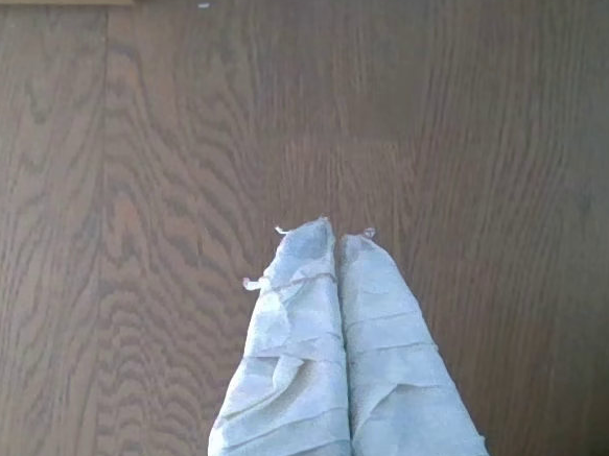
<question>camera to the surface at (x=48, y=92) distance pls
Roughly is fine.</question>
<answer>Roughly 23 inches</answer>
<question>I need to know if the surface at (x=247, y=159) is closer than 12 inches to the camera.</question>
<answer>No</answer>
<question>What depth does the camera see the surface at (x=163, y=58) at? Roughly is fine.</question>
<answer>Roughly 23 inches</answer>
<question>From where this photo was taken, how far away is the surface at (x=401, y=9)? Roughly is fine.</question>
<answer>Roughly 23 inches</answer>
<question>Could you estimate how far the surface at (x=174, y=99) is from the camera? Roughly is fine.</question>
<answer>Roughly 23 inches</answer>
